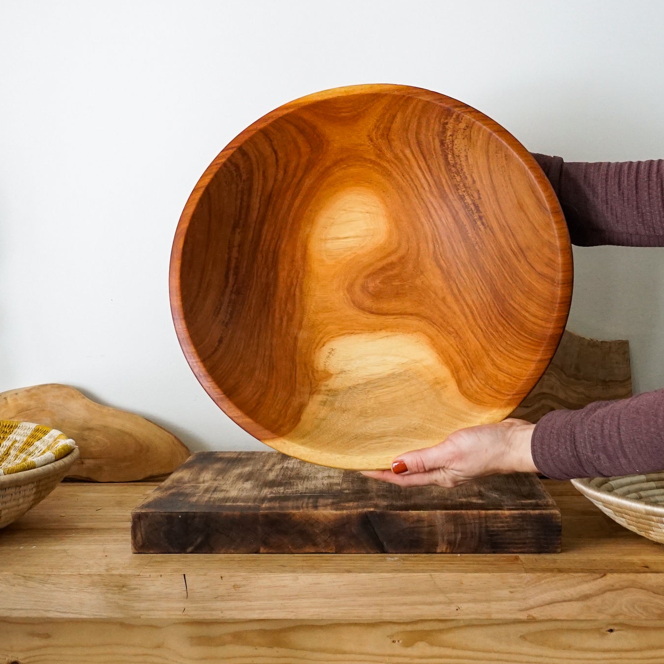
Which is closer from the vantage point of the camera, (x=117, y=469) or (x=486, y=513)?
(x=486, y=513)

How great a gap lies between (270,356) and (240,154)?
265 millimetres

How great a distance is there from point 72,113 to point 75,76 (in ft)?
0.20

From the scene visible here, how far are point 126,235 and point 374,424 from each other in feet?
1.86

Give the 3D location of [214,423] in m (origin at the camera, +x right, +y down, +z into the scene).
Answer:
(-0.21, 0.17, 1.21)

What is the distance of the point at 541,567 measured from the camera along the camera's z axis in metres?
0.76

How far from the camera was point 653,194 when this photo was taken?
87cm

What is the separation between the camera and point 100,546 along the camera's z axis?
85cm

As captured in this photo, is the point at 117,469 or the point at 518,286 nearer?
the point at 518,286

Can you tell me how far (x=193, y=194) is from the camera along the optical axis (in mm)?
781

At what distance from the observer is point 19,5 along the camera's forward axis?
111 centimetres

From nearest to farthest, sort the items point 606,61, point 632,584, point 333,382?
point 632,584
point 333,382
point 606,61

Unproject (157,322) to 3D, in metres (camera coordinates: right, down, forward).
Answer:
(-0.31, -0.02, 1.18)

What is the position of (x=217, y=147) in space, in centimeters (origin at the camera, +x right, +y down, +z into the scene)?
(-19, -31, 113)

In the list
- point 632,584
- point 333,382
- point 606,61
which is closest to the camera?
point 632,584

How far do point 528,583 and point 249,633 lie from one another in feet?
1.05

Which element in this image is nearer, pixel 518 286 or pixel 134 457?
pixel 518 286

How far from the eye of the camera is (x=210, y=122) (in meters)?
1.13

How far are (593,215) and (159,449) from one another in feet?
2.60

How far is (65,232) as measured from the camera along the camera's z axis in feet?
3.79

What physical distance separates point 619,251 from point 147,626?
3.03ft

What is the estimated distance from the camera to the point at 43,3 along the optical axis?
111 cm

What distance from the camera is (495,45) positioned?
3.58 feet
